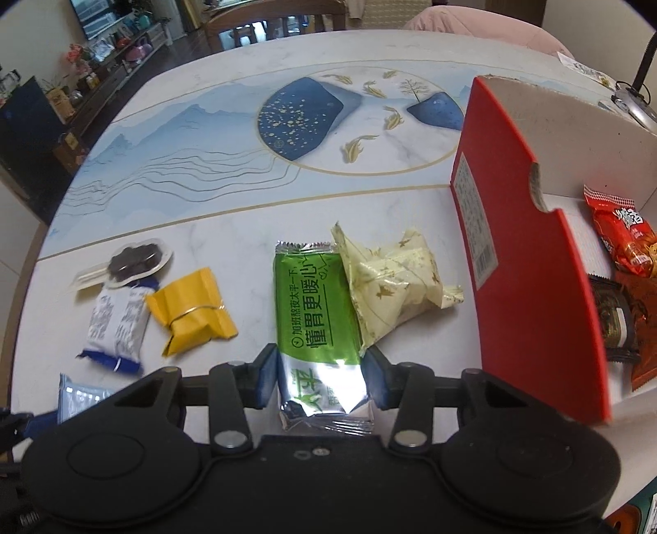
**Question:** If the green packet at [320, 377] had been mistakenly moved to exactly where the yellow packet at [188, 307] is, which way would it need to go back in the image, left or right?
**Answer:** Right

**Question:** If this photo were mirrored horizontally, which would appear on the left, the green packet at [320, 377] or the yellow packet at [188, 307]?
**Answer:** The green packet

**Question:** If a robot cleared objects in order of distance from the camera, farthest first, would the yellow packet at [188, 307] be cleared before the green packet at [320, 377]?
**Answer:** Yes

